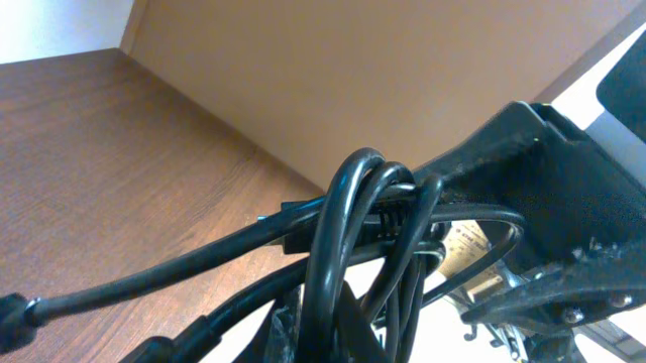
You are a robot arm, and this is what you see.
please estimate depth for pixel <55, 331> about 33.7 cm
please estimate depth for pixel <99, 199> about 47.3 cm
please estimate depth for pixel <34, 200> about 41.7 cm
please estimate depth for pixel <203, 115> about 80.2 cm
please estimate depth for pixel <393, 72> about 72.9 cm
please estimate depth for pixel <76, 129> about 53.7 cm
